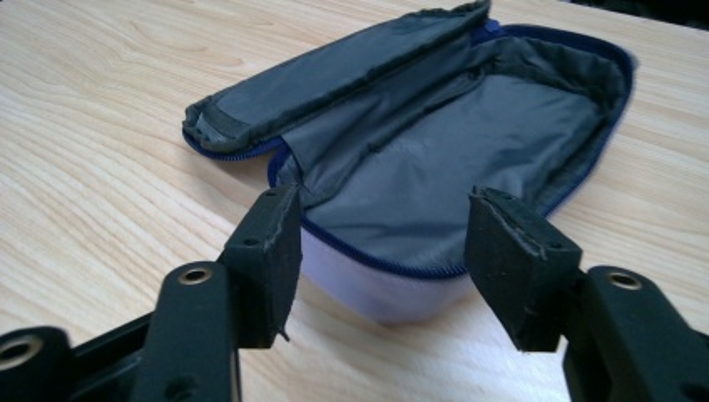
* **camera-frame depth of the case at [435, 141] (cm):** 23.5
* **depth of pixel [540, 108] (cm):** 25.3
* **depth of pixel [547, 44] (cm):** 26.3
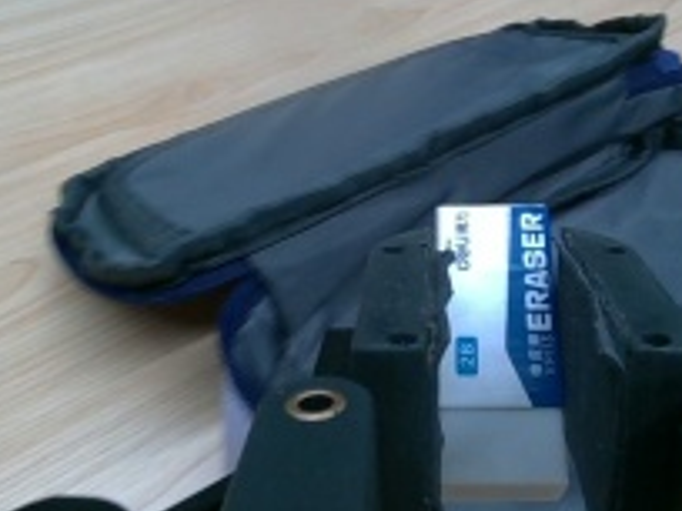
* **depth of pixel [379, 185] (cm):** 21.0
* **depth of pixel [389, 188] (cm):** 21.2
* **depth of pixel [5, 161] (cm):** 28.5
